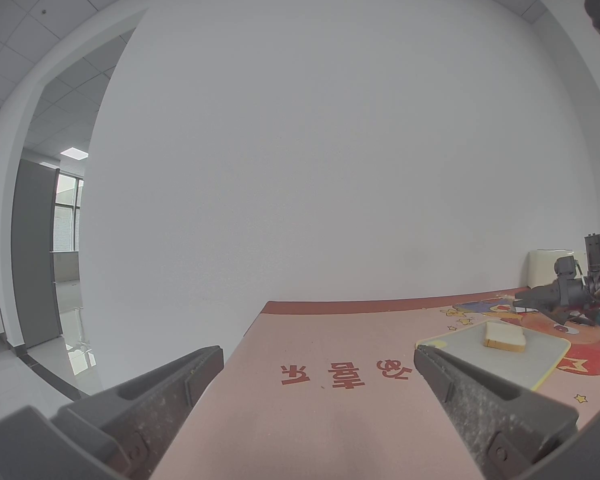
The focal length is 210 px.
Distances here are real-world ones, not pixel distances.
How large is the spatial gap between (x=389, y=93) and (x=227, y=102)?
0.549 m

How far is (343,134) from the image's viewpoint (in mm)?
613

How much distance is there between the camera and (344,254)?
0.609 meters

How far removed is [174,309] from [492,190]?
121.3cm

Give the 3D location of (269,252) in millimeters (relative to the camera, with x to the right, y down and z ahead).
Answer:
(-89, 37, 615)

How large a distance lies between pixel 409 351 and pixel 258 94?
0.805 meters

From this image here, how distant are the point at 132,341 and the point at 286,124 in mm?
950

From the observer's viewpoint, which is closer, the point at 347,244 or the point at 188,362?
the point at 188,362

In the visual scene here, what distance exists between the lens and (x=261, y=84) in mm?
614

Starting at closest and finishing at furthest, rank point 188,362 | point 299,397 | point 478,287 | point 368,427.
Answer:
point 188,362
point 368,427
point 299,397
point 478,287

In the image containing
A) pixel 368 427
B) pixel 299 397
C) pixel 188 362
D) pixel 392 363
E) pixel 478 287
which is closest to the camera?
pixel 188 362

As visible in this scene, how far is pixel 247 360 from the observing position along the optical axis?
280 mm

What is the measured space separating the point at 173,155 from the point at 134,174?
0.592 ft

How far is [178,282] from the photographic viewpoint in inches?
24.49

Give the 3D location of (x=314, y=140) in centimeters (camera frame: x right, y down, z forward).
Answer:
(4.1, -30.7, 61.5)

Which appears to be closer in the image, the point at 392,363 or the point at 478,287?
the point at 392,363

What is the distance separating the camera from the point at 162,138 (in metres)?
0.630

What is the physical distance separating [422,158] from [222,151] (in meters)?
0.648

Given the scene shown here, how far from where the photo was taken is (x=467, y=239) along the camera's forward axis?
59.7 cm

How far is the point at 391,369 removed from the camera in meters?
0.244

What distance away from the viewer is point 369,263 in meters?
0.606

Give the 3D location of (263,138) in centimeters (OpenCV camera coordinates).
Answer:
(-11.6, -31.5, 61.7)

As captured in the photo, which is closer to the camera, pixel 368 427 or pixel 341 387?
pixel 368 427
